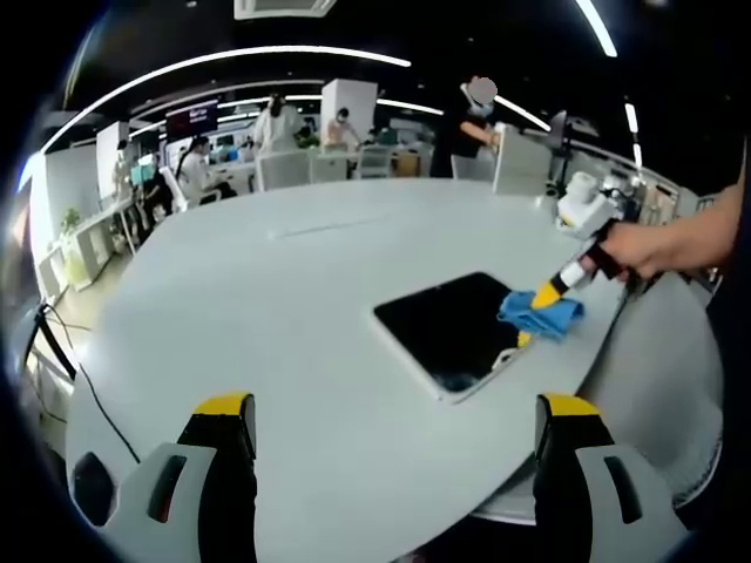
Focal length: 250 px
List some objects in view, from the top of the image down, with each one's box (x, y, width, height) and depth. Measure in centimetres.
1. black monitor: [546, 110, 24, 40]; 141.8 cm
2. black monitor: [216, 135, 19, 12]; 410.6 cm
3. grey chair: [356, 145, 37, 34]; 300.4 cm
4. grey chair: [257, 150, 54, 42]; 156.2 cm
5. grey chair: [451, 155, 44, 27]; 157.0 cm
6. black tablet: [374, 272, 145, 121]; 30.2 cm

